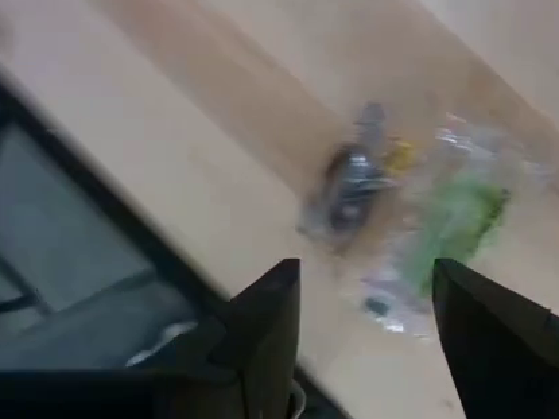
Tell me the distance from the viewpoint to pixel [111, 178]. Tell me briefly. I'd say 0.217m.
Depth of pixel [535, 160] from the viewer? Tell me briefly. Approximately 0.122m.
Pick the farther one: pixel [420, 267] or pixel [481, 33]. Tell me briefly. It's pixel [420, 267].
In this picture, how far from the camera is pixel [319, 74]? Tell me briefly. The depth is 0.148m.
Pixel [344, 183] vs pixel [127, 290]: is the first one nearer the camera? Yes.
